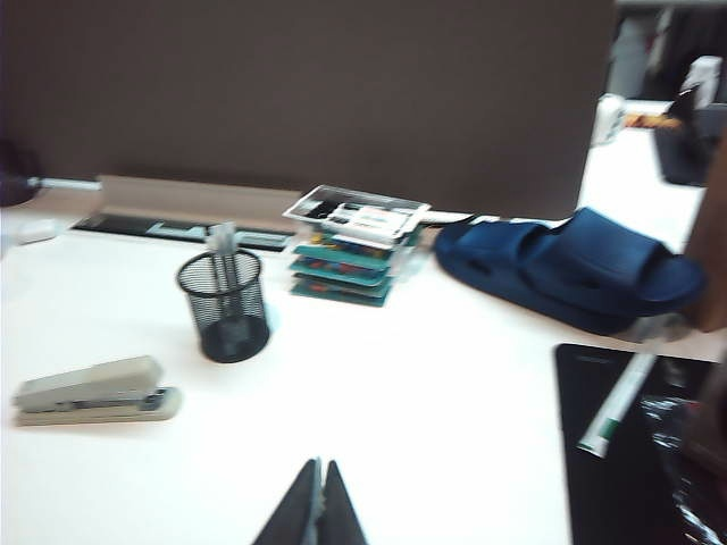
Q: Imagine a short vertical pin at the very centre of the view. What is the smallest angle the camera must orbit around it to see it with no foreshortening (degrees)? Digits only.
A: 34
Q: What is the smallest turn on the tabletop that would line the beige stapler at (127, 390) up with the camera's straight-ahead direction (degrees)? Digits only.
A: 88
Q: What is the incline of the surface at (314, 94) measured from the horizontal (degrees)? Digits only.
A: 89
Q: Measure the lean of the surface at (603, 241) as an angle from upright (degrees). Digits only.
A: 64
